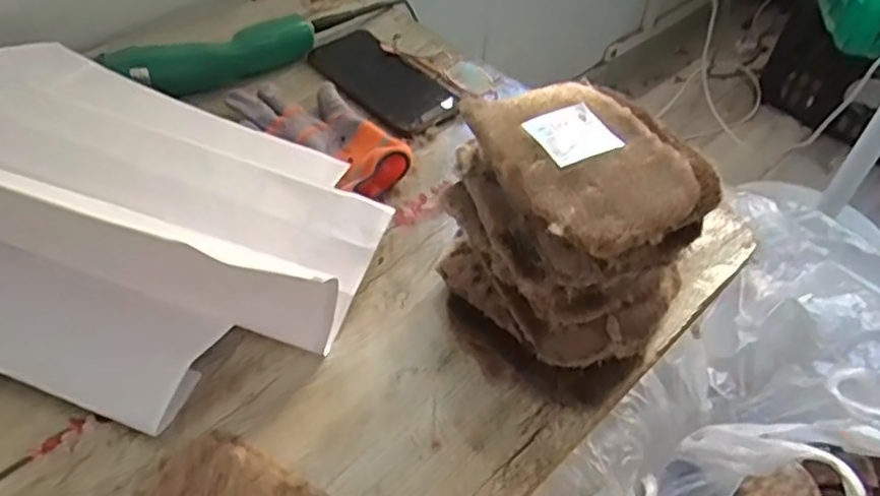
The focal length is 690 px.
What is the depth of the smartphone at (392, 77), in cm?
67.0
